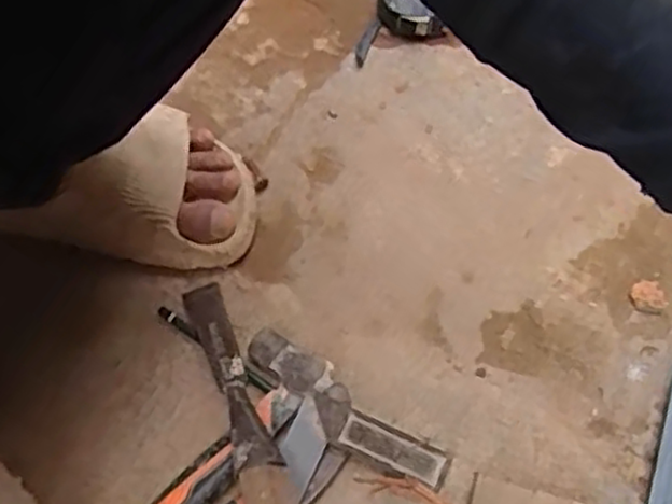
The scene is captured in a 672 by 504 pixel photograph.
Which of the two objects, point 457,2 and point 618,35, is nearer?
point 618,35

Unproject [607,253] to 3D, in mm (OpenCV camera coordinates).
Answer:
(226, 1, 637)

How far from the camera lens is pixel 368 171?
671 millimetres

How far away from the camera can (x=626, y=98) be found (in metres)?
0.207

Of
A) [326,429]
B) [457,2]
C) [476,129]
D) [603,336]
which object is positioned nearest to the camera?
[457,2]

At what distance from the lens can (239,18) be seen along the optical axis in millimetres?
738

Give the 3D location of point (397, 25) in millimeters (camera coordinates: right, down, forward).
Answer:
(57, -206, 716)

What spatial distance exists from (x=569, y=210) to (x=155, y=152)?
13.38 inches

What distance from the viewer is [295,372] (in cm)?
56.8

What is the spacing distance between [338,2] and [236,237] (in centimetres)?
26.2

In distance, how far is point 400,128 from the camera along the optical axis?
68.6cm

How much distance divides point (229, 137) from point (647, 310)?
15.04 inches

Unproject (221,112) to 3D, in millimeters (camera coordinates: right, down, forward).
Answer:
(-99, -122, 702)

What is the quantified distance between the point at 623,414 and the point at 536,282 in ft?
0.405

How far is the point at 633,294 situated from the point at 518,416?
14.1 cm

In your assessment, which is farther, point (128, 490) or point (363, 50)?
point (363, 50)

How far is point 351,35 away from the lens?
28.69 inches

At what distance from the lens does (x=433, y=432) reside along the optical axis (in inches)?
23.01

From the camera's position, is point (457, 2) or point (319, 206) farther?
point (319, 206)

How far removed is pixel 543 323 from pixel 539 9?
1.425ft

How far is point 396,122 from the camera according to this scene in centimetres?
68.8

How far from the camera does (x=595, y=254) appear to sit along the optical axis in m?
0.637

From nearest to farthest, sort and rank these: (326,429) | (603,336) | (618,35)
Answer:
(618,35)
(326,429)
(603,336)
